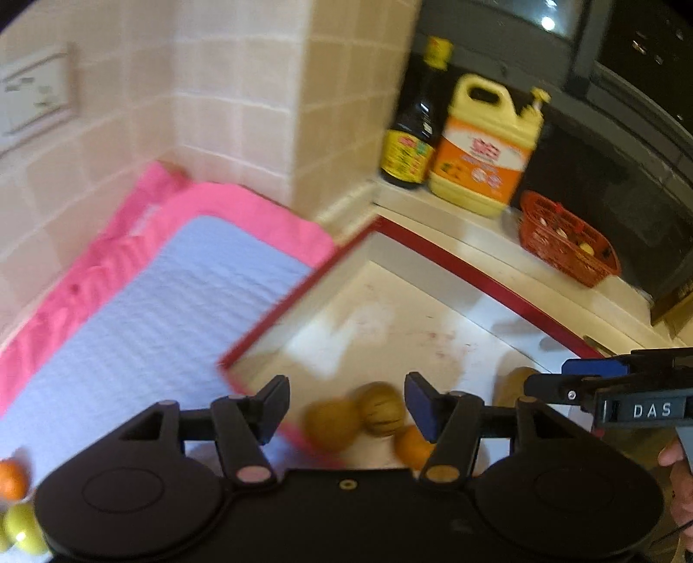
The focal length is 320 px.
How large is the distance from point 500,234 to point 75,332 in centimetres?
62.3

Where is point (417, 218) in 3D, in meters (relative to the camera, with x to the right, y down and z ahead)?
(0.121, -0.149, 0.542)

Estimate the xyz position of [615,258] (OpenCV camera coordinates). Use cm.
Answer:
(46.9, -8.0, 41.7)

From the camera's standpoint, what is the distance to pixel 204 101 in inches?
11.64

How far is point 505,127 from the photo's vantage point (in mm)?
391

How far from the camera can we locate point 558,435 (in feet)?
0.232

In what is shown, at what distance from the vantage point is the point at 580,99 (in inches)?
12.89

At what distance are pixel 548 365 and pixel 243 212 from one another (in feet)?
1.242

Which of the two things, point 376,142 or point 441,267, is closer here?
point 441,267

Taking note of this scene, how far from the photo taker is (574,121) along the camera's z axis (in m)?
0.359

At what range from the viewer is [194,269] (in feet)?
1.122

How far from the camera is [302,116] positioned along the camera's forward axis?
27.7 cm

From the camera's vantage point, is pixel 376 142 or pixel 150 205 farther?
pixel 376 142

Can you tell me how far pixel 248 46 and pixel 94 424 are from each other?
1.266 feet

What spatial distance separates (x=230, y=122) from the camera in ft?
0.992

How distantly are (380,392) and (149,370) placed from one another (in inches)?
8.41

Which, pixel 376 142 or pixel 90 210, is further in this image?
pixel 376 142

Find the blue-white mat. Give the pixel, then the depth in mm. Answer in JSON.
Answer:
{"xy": [164, 312], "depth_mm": 302}

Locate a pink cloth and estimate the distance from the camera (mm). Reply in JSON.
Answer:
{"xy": [242, 208], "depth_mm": 329}
